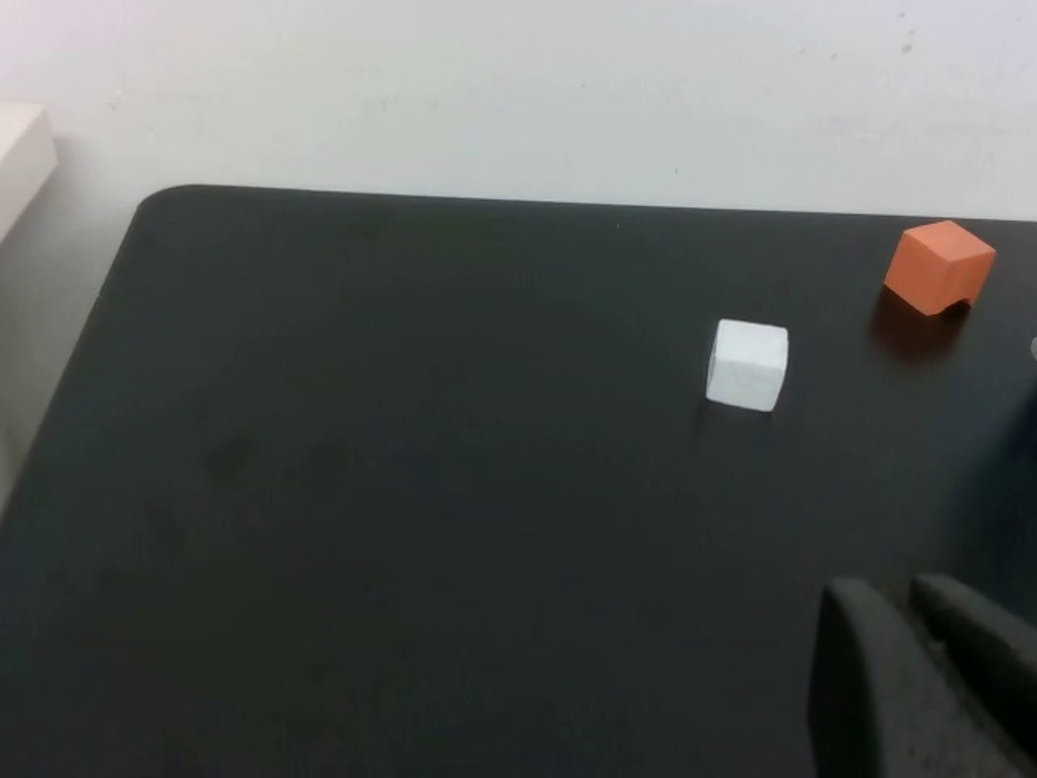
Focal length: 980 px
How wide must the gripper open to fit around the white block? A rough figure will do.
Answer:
About 3 centimeters.
